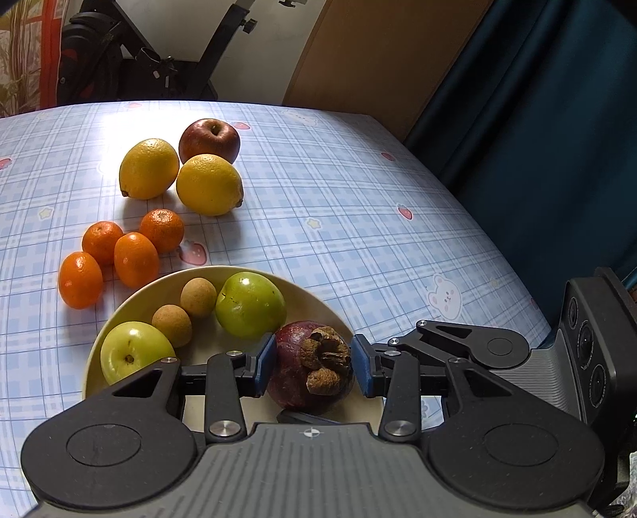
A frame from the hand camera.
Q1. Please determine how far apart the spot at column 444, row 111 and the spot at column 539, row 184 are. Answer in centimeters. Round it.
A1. Approximately 30 cm.

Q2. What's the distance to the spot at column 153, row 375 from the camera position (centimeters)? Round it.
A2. It's roughly 8 cm from the lens.

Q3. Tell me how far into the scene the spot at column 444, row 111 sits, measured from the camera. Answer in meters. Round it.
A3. Roughly 0.59 m from the viewpoint.

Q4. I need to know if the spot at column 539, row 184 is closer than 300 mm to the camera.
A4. Nope.

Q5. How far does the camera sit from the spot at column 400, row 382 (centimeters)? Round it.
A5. 8 cm.

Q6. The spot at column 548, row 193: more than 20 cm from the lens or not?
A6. Yep.

